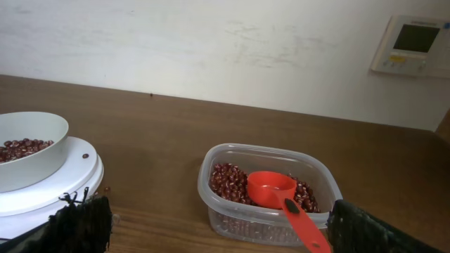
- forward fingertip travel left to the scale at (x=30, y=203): 11.6 centimetres
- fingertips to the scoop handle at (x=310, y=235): 11.9 centimetres
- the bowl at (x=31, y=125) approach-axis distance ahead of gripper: 21.0 centimetres
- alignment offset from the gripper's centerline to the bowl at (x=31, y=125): left by 26.5 centimetres, down by 5.8 centimetres
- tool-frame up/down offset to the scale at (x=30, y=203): down by 10.8 centimetres
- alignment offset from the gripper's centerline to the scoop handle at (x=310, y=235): right by 6.8 centimetres, down by 8.1 centimetres
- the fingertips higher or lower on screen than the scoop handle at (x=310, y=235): higher
